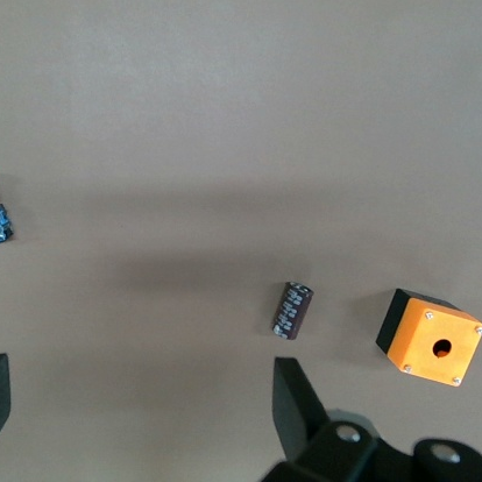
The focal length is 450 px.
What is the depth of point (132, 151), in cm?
51.2
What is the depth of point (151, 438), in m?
0.579
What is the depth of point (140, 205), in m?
0.523
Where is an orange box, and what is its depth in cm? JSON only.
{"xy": [430, 339], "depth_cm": 49.0}
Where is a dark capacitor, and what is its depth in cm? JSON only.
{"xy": [292, 309], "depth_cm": 51.7}
